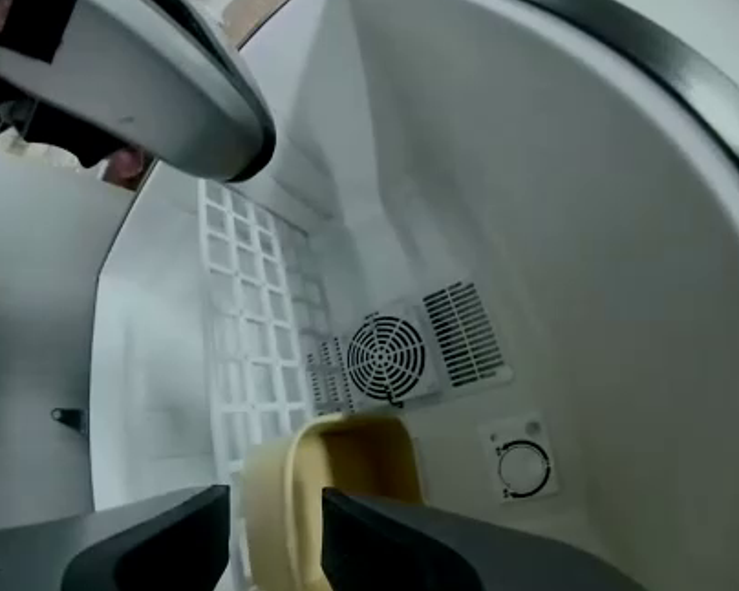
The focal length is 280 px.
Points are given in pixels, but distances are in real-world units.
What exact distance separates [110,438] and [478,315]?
1.341ft

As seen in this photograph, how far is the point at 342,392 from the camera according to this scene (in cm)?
27.4

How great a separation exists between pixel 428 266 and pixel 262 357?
0.181m

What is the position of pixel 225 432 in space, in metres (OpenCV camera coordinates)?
(-0.086, 0.085, 0.140)

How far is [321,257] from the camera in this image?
350 mm

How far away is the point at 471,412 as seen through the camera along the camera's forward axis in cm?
22.6

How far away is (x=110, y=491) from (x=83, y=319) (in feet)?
0.817

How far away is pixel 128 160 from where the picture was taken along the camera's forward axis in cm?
8.1

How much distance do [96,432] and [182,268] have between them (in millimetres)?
237

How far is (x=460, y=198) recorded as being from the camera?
0.288 meters

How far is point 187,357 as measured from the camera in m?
0.329

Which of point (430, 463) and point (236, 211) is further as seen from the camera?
point (236, 211)

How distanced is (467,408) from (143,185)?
14.58 inches

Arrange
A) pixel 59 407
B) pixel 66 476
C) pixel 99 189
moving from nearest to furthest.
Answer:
pixel 66 476 < pixel 59 407 < pixel 99 189

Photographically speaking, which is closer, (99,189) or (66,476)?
(66,476)

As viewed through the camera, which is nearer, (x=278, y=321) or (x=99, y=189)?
(x=278, y=321)

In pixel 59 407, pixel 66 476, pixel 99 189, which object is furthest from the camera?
pixel 99 189

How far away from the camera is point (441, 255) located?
28.1cm

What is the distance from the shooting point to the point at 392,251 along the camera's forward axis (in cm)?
30.6

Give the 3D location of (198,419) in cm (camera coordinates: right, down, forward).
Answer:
(-22.8, 16.9, 29.9)

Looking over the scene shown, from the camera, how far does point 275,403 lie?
0.623ft

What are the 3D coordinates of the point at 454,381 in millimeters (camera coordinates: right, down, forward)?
(77, 72, 241)

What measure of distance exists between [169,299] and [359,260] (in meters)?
0.276
